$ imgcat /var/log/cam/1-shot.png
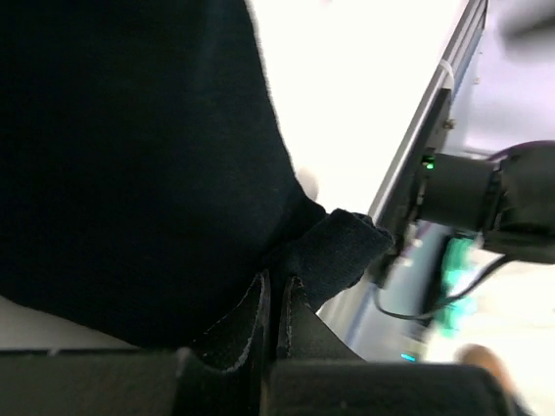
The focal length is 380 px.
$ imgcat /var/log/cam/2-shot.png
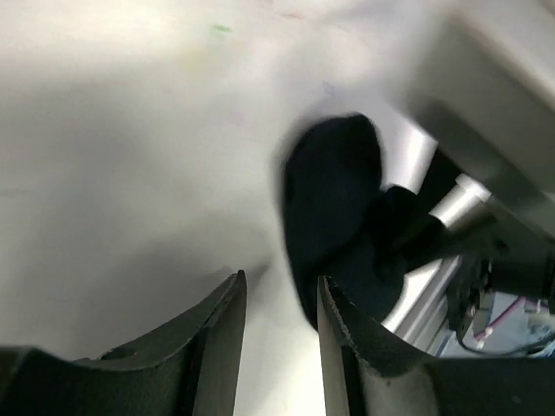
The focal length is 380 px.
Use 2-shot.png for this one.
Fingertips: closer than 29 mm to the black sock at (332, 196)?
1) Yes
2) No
2
